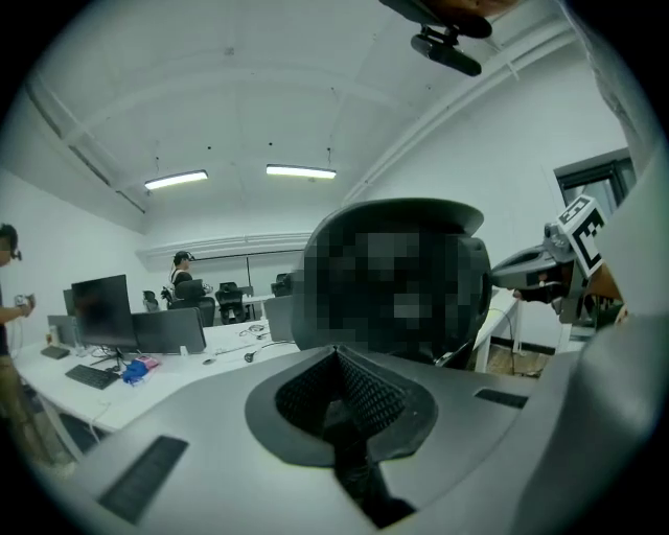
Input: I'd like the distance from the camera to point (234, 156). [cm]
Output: 223.9
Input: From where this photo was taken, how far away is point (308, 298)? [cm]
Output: 16.2
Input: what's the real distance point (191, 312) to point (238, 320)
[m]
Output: 2.577
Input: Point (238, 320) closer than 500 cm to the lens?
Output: Yes.
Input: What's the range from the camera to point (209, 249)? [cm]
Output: 297.0
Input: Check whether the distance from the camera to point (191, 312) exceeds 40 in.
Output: No.
